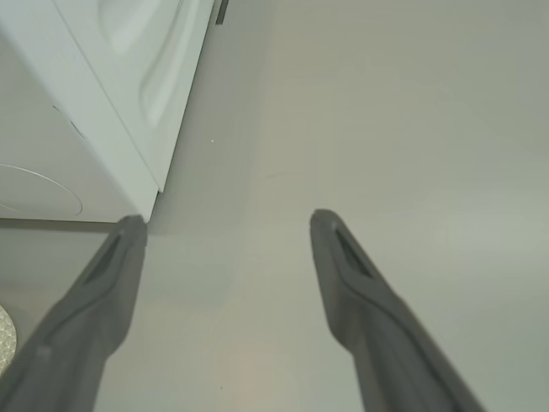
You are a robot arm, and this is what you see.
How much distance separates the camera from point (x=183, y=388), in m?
0.371
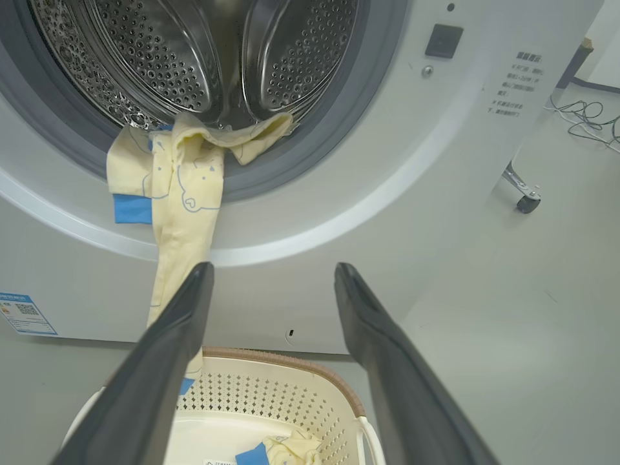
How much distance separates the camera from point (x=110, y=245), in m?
0.333
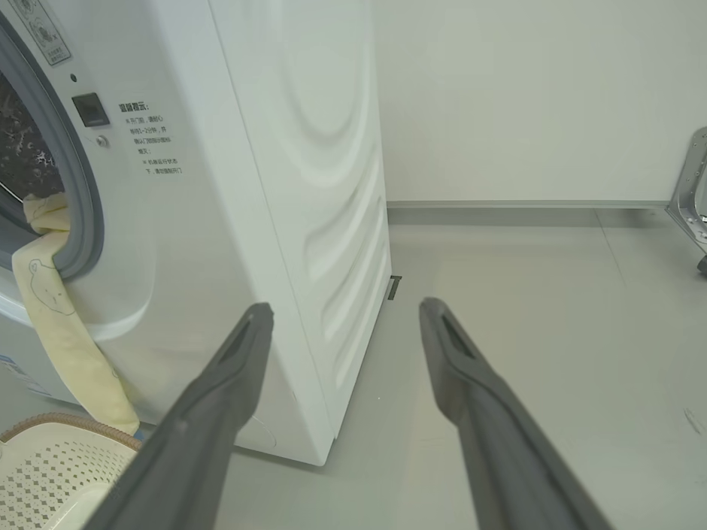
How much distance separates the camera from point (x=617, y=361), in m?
0.592
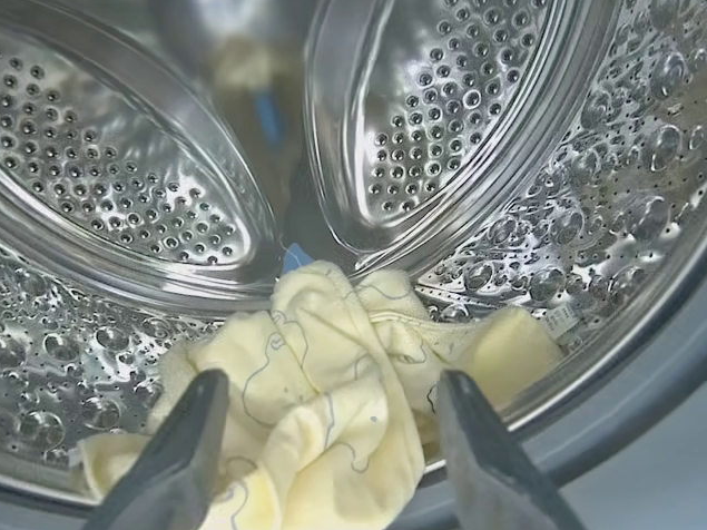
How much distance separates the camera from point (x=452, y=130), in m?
0.399
